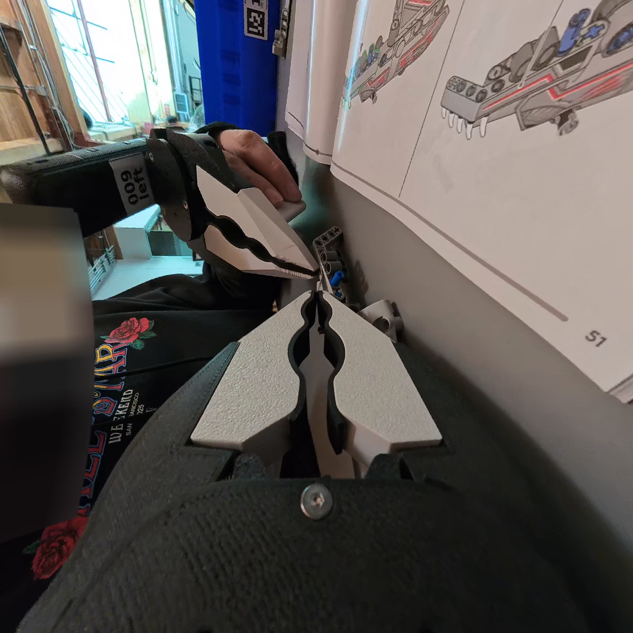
> What depth would a depth sensor at the camera report for point (150, 320)?
1) 270 mm
2) 406 mm
2
> Tell me if point (154, 595) is nearer to the camera than 67 mm.
1) Yes
2) No
1
> Which is at a greater distance from the camera, point (259, 46) or point (331, 31)?
1) point (331, 31)
2) point (259, 46)
2
